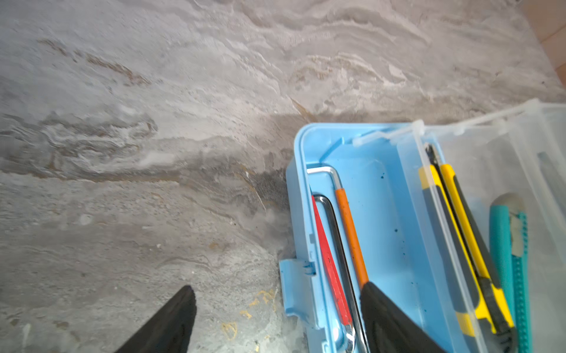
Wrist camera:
Of the point at (176,271) and the point at (257,113), the one with the larger depth is the point at (257,113).
Measured point to point, the point at (186,282) and the point at (44,201) are 6.0 inches apart.
The distance from the camera to the point at (186,282) is 7.6 inches.
The estimated depth of the point at (503,265) from the camera is 6.5 inches.
